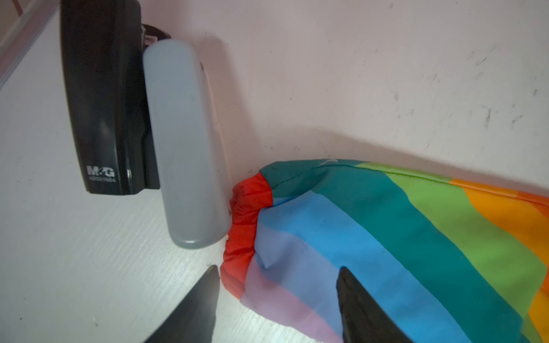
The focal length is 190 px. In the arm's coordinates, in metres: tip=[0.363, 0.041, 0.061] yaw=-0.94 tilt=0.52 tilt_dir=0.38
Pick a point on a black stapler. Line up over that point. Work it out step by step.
Black stapler: at (104, 104)
Where the gripper would land: (268, 253)
Error right in the picture ≈ -0.083 m
Error up in the picture ≈ 0.080 m
Picture right, in the arm's axes = (cos(yaw), sin(yaw)) = (cos(-0.94), sin(-0.94)) = (0.590, -0.808)
Picture up, in the arm's axes = (-sin(yaw), cos(yaw)) = (0.808, 0.590)
Move = error right × picture right + error up × picture up = -0.083 × (0.590, -0.808) + 0.080 × (0.808, 0.590) = (0.016, 0.114) m
Goal = tip + move = (0.363, 0.041) + (0.016, 0.114) = (0.379, 0.155) m
Distance to move = √(0.016² + 0.114²) = 0.115 m
Lined up already (within 0.02 m)? 0.115 ≥ 0.02, so no
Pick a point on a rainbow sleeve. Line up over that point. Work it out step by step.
Rainbow sleeve: at (386, 237)
Where the gripper would land: (268, 253)
Error right in the picture ≈ 0.086 m
Error up in the picture ≈ 0.005 m
Picture right, in the arm's axes = (cos(yaw), sin(yaw)) = (cos(-0.94), sin(-0.94)) = (0.590, -0.808)
Picture up, in the arm's axes = (-sin(yaw), cos(yaw)) = (0.808, 0.590)
Move = error right × picture right + error up × picture up = 0.086 × (0.590, -0.808) + 0.005 × (0.808, 0.590) = (0.055, -0.067) m
Goal = tip + move = (0.363, 0.041) + (0.055, -0.067) = (0.418, -0.026) m
Distance to move = √(0.055² + (-0.067)²) = 0.087 m
Lined up already (within 0.02 m)? 0.087 ≥ 0.02, so no
